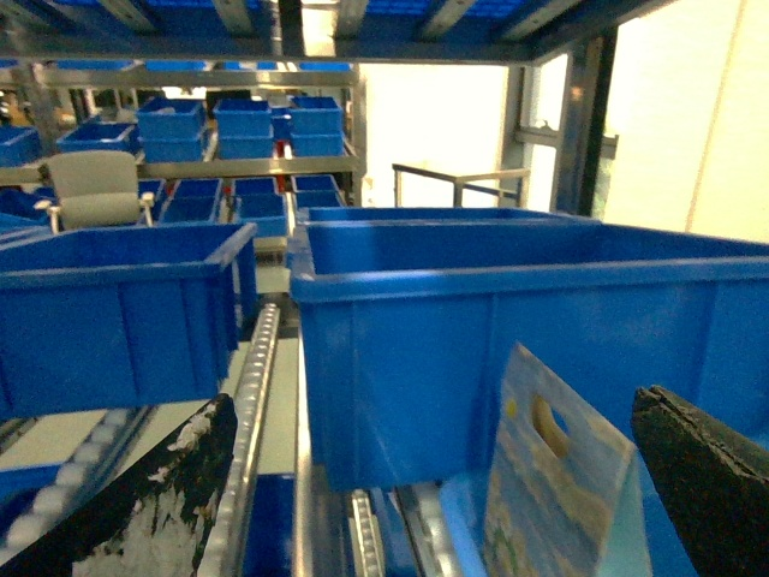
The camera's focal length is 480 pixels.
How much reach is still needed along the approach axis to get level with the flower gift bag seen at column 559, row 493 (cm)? ~7.3 cm.
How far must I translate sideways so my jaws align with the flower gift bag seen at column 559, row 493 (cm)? Right by 7.0 cm.
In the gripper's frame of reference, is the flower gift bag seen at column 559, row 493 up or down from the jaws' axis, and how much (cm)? Down by 12.4 cm.
